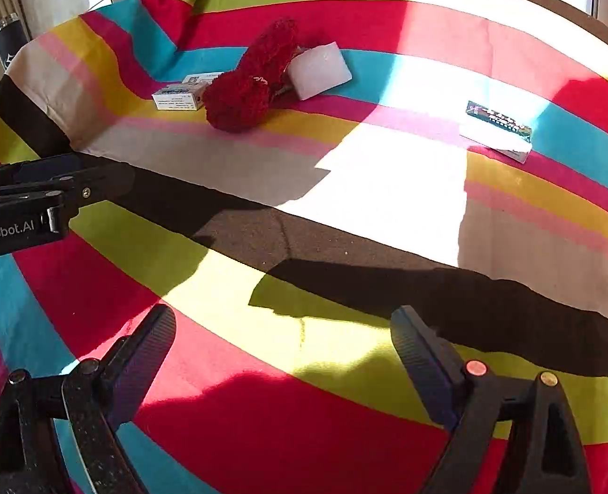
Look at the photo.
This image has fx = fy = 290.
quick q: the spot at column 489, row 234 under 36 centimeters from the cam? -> Yes.
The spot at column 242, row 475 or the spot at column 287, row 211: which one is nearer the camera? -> spot at column 242, row 475
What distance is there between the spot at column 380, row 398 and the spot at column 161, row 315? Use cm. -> 9.8
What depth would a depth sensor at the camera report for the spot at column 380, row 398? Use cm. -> 11.4
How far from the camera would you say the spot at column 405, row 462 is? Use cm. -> 9.4
